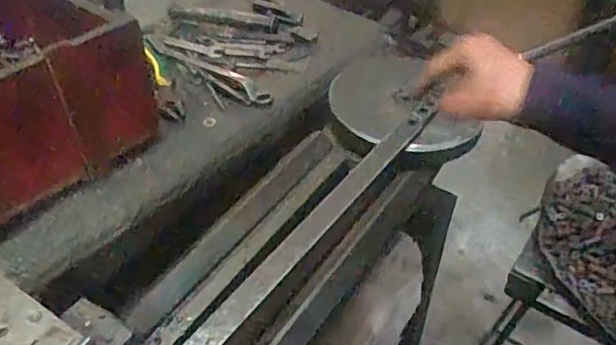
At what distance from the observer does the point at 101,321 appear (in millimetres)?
475

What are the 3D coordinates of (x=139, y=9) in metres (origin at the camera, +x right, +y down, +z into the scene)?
(-0.268, -0.260, 0.902)

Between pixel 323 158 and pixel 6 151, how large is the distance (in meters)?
0.340

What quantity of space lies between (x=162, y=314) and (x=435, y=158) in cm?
33.4

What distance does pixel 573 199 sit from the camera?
2.583 feet

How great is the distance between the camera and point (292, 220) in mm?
598

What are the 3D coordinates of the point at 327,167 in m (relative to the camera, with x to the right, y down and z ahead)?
(0.023, -0.005, 0.661)

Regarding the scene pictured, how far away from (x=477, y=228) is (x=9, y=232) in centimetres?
134.3

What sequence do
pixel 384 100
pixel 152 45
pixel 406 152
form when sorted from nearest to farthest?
pixel 406 152, pixel 384 100, pixel 152 45

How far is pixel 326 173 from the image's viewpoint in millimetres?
659

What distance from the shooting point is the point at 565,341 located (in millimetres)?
1296

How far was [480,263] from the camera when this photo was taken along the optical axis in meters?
1.616

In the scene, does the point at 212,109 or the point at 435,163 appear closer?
the point at 435,163

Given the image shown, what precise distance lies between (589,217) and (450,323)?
749mm

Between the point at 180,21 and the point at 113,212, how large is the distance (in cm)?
40.9

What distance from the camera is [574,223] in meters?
0.761

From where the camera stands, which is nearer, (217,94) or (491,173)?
(217,94)

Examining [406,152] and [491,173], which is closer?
[406,152]

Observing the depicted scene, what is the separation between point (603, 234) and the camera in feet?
2.434

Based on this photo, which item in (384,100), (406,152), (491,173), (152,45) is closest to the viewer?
(406,152)

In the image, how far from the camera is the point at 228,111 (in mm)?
755

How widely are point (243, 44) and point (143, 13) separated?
0.579ft

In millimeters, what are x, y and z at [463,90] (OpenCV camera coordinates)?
(137, -72, 501)
